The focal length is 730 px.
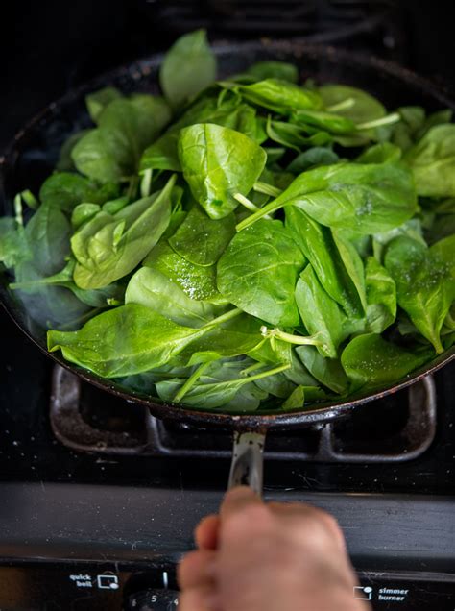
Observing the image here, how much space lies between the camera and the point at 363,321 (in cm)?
59

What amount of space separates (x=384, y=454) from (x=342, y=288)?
14cm

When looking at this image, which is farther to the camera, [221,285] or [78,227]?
[78,227]

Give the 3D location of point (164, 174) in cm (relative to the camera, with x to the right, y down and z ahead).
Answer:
(-6, -12, 66)

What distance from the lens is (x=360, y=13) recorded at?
0.96 metres

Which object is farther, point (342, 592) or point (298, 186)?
point (298, 186)

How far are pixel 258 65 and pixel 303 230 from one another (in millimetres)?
273

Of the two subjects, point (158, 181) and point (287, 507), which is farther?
point (158, 181)

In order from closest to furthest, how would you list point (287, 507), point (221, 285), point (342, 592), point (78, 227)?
point (342, 592) < point (287, 507) < point (221, 285) < point (78, 227)

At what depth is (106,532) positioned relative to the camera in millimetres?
531

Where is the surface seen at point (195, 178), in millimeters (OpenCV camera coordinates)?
(-26, -102, 581)

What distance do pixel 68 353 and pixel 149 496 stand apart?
0.13 metres

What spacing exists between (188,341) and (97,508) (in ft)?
0.47

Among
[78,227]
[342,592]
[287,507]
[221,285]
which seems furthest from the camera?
[78,227]

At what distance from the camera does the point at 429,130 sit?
2.27ft

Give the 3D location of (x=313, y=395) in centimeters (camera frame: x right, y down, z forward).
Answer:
(7, 7, 55)

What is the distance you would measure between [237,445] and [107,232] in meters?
0.22

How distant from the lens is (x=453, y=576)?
512 mm

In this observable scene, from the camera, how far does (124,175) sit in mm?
695

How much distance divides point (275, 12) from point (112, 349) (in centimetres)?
61

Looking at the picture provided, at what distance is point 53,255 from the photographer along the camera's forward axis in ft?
2.08

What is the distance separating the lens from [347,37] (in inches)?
36.7

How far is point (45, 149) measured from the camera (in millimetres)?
723
